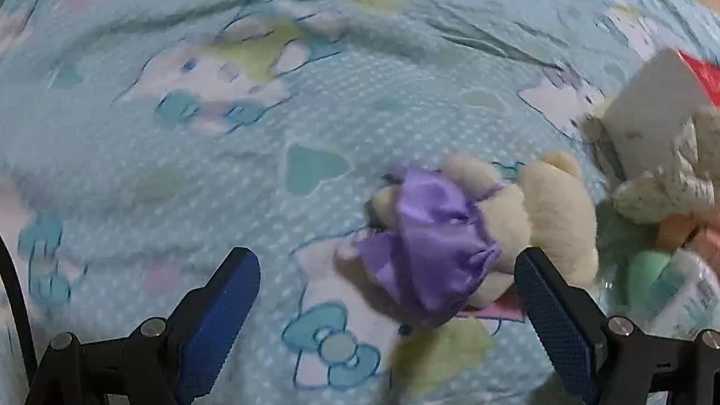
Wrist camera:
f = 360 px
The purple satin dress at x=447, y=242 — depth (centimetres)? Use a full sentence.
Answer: The purple satin dress at x=447, y=242 appears at a camera distance of 12.9 cm.
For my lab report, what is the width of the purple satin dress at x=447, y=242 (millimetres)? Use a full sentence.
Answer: Width-wise, the purple satin dress at x=447, y=242 comes in at 45 mm.
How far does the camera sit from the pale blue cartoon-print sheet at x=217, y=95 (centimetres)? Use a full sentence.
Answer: The range from the camera to the pale blue cartoon-print sheet at x=217, y=95 is 16.7 cm.
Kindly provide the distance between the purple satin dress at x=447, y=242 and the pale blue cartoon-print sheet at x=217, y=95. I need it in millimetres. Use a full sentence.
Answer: Going straight from the purple satin dress at x=447, y=242 to the pale blue cartoon-print sheet at x=217, y=95 covers 131 mm.
